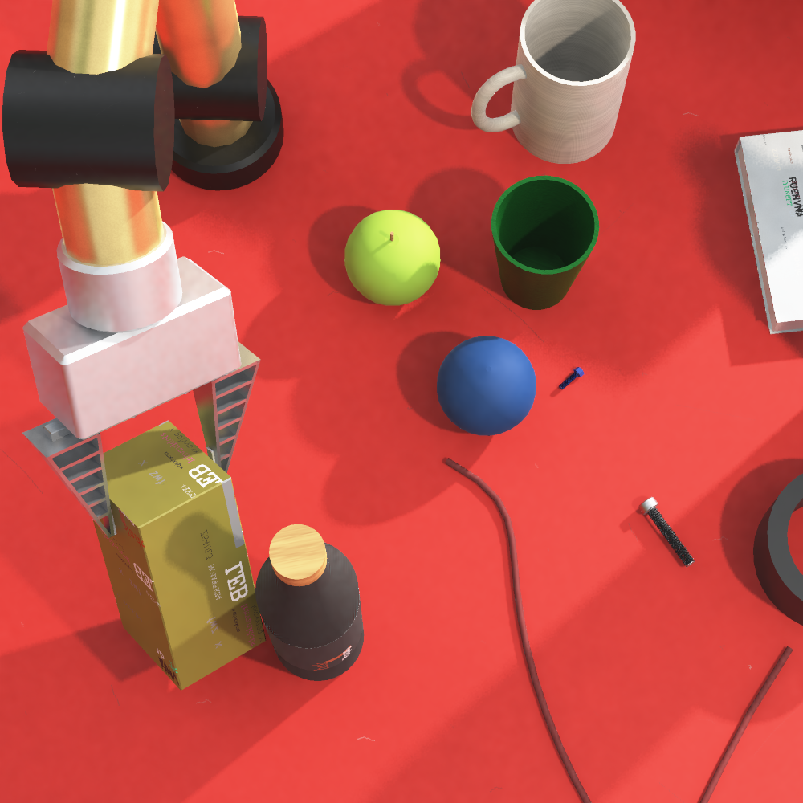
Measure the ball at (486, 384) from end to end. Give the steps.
Physical size ≈ 6.6 cm
Endpoints: (486, 336), (486, 435)
Apparent size = 435 - 336 = 99 px
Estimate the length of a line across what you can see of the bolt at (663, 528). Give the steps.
Physical size ≈ 5.2 cm
Endpoints: (644, 500), (688, 566)
Apparent size = √((688 - 644)² + (566 - 500)²) = 79 px
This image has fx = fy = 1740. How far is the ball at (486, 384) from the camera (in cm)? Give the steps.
Distance = focal length × physical size / apparent size = 1740 × 6.6 / 99 = 116.0 cm
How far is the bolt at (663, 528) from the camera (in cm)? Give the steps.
Distance = focal length × physical size / apparent size = 1740 × 5.2 / 79 = 114.5 cm
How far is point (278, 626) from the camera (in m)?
0.99
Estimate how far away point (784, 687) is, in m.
1.13
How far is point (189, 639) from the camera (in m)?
1.05
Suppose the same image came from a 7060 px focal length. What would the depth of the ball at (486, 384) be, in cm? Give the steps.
Distance = focal length × physical size / apparent size = 7060 × 6.6 / 99 = 470.7 cm
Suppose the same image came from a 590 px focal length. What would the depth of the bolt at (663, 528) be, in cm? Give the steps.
Distance = focal length × physical size / apparent size = 590 × 5.2 / 79 = 38.8 cm
